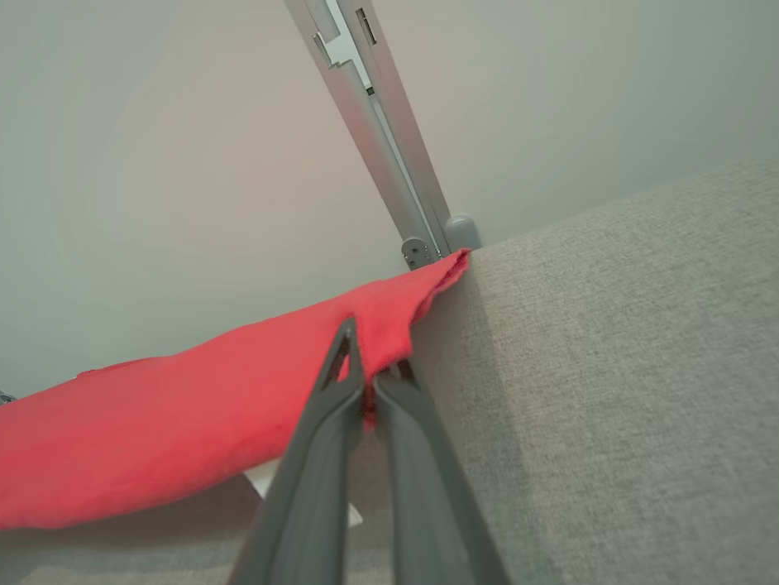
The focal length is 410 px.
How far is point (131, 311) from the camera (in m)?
0.695
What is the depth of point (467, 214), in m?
0.545
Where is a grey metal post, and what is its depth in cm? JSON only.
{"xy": [379, 133], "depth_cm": 48.8}
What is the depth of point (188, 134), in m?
0.500
